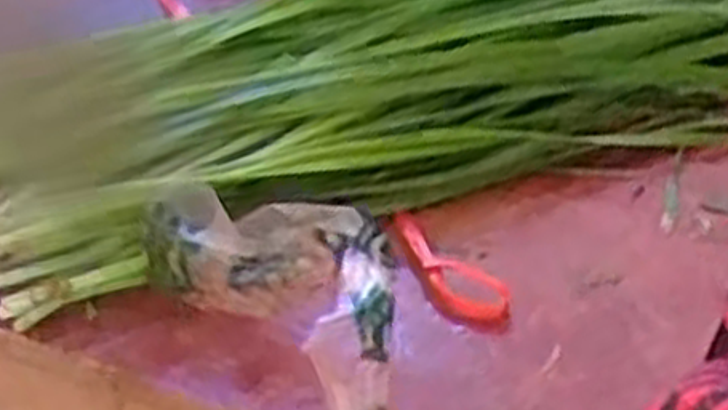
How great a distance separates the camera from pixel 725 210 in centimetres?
46.8

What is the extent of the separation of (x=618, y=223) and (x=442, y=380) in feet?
0.40

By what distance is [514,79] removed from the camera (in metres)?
0.52

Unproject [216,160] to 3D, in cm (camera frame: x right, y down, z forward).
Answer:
(-5.2, -1.6, 44.1)

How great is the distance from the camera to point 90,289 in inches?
16.74

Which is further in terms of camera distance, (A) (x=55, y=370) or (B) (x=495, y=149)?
(B) (x=495, y=149)

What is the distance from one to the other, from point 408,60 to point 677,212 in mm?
127

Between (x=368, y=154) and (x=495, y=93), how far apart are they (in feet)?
0.24

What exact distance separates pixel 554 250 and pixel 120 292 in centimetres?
15.6

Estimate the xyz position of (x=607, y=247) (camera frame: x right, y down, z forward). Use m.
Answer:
(0.090, 0.016, 0.448)

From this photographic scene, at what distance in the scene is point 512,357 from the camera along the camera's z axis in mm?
392

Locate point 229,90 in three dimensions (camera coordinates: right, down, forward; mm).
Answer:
(-51, -43, 471)

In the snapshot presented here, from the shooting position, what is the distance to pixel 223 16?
532 mm

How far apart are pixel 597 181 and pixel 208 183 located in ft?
0.53

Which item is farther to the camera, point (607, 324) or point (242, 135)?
point (242, 135)

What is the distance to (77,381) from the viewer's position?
0.42 metres

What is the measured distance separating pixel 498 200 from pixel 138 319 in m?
0.15

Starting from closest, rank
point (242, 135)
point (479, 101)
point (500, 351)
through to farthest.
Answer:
point (500, 351) < point (242, 135) < point (479, 101)

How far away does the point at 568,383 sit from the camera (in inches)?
14.98

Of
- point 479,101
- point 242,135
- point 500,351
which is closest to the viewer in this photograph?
point 500,351

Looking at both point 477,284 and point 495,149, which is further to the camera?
point 495,149

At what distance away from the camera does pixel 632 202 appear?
0.48 m

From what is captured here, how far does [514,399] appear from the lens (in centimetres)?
37.3
